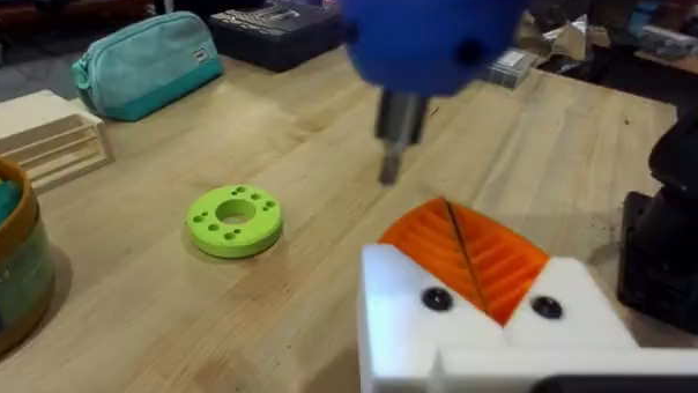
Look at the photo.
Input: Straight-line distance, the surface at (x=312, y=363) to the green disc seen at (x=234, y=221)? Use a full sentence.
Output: The real-world distance between the surface at (x=312, y=363) and the green disc seen at (x=234, y=221) is approximately 169 millimeters.
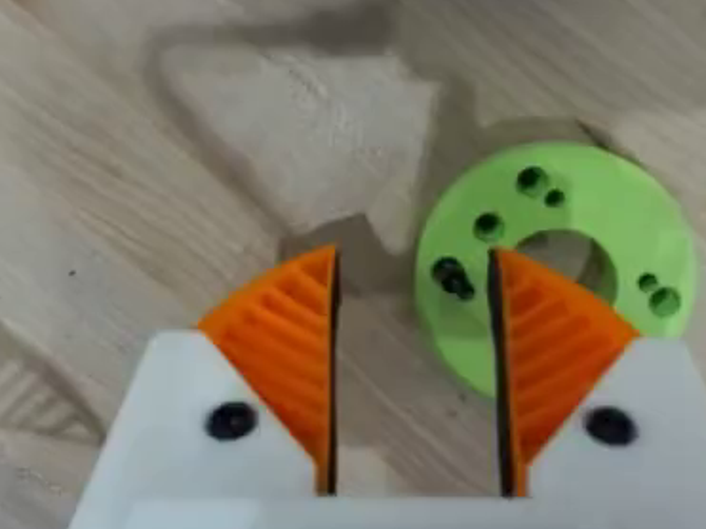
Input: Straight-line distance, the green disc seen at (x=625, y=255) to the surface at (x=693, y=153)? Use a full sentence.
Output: The real-world distance between the green disc seen at (x=625, y=255) and the surface at (x=693, y=153) is approximately 44 millimeters.
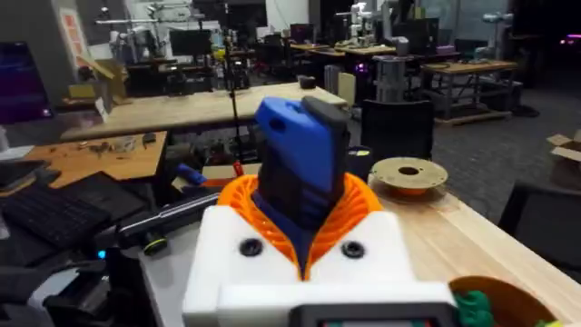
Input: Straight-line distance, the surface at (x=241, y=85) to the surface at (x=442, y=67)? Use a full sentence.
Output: The real-world distance between the surface at (x=241, y=85) and the surface at (x=442, y=67) is approximately 2461 millimeters.
